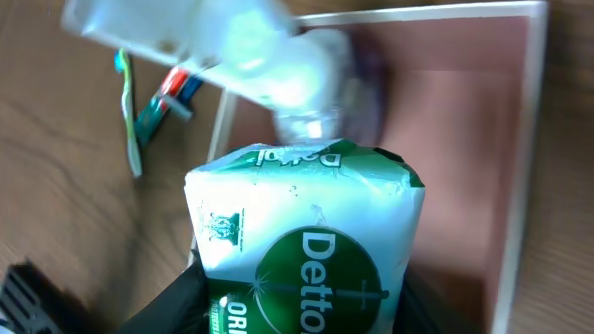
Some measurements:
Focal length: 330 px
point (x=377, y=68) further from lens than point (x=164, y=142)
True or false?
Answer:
False
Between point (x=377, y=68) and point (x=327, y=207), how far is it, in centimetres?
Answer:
24.1 cm
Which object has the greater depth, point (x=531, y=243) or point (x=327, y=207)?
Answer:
Point (x=531, y=243)
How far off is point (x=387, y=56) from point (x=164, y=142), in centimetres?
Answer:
27.5 cm
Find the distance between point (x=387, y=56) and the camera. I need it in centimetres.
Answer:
25.5 cm
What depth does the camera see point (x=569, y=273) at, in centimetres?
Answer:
20.9 cm
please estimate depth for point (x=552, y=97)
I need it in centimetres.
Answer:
22.5 cm
